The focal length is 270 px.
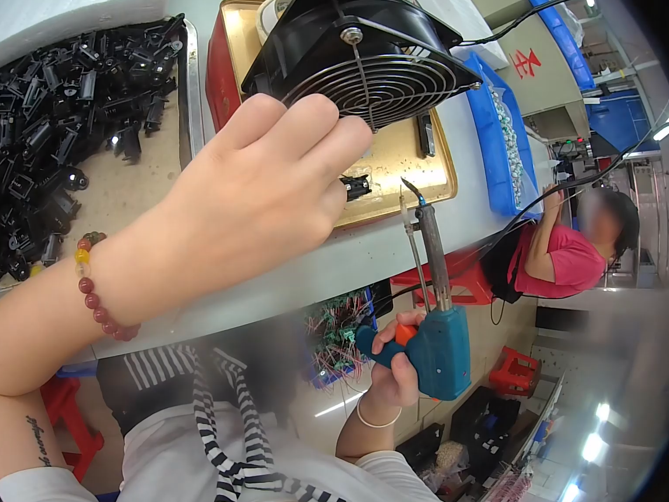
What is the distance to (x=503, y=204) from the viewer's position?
444 millimetres

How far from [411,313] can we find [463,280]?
0.94 m

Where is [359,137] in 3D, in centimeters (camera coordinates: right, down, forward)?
(1.2, -4.9, 10.9)

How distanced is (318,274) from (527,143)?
0.69 m

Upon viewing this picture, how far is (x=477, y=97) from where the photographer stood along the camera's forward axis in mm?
449

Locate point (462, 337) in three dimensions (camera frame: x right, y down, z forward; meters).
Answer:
(0.102, 0.066, 0.187)

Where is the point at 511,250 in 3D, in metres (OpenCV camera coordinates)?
(0.682, -0.002, 0.867)

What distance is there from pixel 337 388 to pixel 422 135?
0.72 m

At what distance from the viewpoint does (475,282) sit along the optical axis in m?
1.02

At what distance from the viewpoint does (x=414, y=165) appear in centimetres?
26.1

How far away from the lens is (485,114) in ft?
1.45

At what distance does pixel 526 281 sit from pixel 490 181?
0.59m

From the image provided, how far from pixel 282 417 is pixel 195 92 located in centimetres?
84.3

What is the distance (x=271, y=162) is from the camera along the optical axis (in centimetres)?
10.2

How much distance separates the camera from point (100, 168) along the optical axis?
0.499 feet

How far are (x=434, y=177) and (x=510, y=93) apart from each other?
1.989ft

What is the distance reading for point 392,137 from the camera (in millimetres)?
244

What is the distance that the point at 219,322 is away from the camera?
0.702 ft
